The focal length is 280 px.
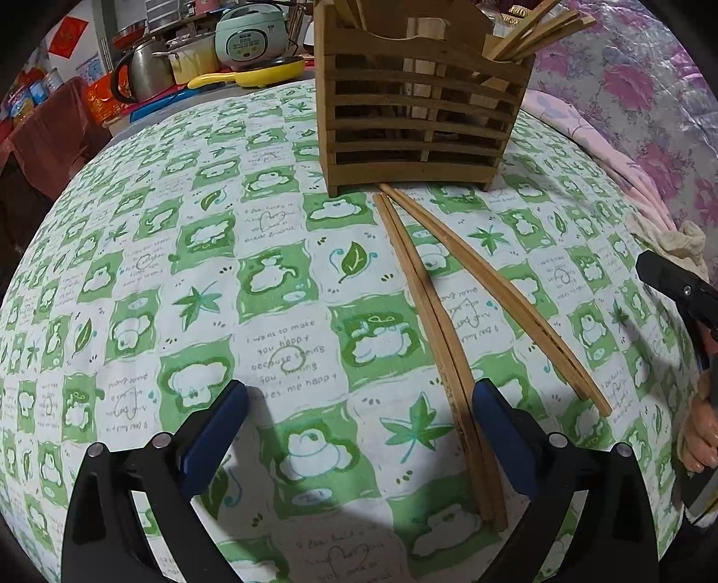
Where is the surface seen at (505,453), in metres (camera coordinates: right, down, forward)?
(0.050, 0.050, 0.075)

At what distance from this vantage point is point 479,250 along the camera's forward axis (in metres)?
0.164

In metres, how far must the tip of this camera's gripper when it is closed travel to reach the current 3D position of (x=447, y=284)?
0.070

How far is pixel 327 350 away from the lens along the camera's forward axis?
124 mm

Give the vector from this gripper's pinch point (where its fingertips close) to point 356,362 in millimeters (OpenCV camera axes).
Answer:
(-1, -10, -9)

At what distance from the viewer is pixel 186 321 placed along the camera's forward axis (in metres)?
0.125

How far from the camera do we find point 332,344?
0.412 ft

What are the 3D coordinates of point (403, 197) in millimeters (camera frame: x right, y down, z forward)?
(29, -74, 178)

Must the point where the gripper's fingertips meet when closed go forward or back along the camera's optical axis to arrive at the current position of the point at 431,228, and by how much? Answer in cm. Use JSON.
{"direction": "forward", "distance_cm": 3.6}

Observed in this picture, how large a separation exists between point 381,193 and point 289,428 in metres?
0.160

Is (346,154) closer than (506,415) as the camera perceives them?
No

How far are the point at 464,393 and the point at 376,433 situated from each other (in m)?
0.044

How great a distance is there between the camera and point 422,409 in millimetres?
112

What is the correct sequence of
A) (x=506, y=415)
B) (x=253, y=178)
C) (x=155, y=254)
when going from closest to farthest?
(x=506, y=415), (x=155, y=254), (x=253, y=178)

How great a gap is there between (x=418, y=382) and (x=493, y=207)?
156mm

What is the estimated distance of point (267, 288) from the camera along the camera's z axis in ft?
0.457

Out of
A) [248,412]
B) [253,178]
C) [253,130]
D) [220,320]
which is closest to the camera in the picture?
[248,412]

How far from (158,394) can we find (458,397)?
143 mm

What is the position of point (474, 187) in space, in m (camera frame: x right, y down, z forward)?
(0.096, -0.100, 0.205)

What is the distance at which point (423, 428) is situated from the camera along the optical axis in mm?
108

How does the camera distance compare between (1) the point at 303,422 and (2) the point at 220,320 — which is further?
(2) the point at 220,320

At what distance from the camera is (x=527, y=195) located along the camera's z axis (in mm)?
206

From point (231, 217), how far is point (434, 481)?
19.2 centimetres

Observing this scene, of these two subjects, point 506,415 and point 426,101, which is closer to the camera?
point 506,415

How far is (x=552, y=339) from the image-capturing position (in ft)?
0.430

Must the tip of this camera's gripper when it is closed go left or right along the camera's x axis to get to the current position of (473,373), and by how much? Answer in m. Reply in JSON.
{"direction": "right", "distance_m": 0.055}

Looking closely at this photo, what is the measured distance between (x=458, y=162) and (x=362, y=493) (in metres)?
0.217
